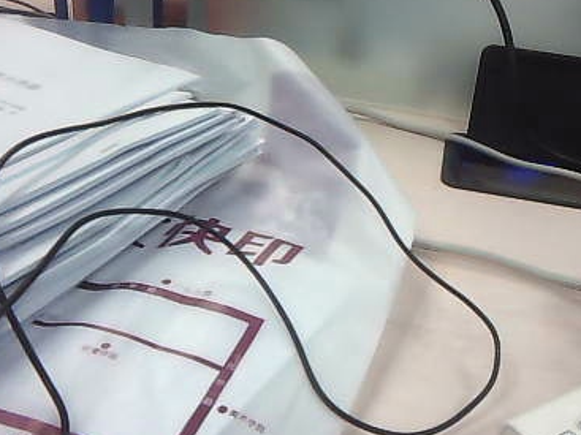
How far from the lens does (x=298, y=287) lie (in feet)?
1.20

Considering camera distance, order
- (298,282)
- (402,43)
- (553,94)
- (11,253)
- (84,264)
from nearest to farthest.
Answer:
(11,253)
(84,264)
(298,282)
(553,94)
(402,43)

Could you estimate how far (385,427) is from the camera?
0.33 metres

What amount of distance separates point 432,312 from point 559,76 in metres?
0.31

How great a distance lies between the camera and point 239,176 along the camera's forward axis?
1.518ft

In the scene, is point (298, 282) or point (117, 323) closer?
point (117, 323)

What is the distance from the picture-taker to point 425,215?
50.4 cm

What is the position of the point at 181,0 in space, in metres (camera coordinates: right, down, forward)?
(-0.093, -0.187, 0.634)

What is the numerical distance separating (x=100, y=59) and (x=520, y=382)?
32.6 cm

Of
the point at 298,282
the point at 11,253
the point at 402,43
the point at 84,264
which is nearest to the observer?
the point at 11,253

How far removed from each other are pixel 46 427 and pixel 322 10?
0.48m

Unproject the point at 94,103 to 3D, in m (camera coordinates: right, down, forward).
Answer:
(-0.109, -0.064, 0.417)

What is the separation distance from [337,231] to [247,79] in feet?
0.50

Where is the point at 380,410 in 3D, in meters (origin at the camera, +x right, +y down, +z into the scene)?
(0.042, 0.091, 0.336)

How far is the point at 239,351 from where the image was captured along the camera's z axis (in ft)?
1.07

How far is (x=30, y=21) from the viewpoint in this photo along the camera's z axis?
55.2cm

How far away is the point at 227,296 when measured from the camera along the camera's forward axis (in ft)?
1.16

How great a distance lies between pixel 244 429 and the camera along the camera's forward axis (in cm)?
29.6

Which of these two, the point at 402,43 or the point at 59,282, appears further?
the point at 402,43

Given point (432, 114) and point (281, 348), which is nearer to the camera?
point (281, 348)

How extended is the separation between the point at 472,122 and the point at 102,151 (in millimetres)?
371

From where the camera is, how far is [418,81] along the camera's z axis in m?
0.67

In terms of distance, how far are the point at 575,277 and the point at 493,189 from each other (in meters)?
0.13
